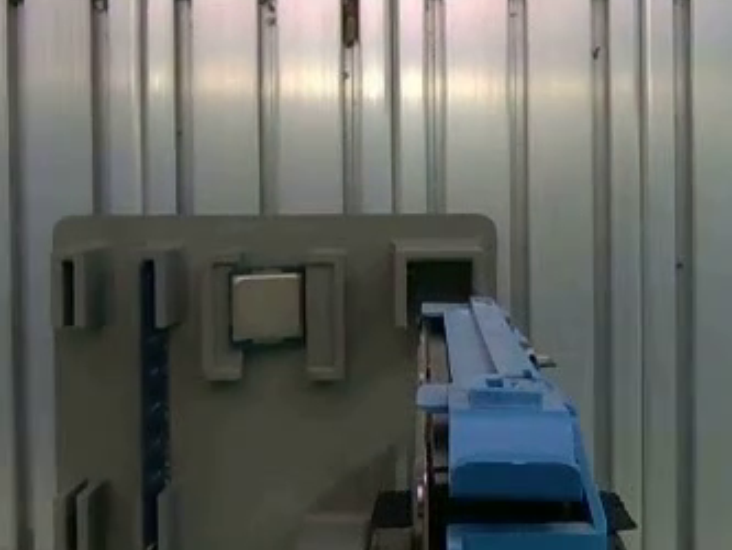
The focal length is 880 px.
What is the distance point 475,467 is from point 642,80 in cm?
33.6

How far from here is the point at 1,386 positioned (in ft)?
1.43

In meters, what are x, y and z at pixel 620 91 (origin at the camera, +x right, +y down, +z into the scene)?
(0.123, -0.088, 0.407)

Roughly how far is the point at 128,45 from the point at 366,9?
115 millimetres

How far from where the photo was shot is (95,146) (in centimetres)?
42.6

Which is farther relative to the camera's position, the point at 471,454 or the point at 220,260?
the point at 220,260

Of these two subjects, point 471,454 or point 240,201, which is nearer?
point 471,454

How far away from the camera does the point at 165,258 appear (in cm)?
39.8

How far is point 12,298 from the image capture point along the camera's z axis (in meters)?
0.43

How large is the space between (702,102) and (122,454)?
0.32m

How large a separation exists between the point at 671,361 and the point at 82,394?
28.1 cm

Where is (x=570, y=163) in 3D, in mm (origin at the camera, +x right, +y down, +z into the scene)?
(99, -53, 412)

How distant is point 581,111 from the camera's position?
40.9 centimetres

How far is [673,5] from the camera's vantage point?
403 mm

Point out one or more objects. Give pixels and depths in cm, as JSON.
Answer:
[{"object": "held disk", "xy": [502, 504], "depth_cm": 11.9}]

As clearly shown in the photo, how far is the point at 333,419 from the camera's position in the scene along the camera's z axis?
420 mm

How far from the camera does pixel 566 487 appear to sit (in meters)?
0.12

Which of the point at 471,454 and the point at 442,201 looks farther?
the point at 442,201
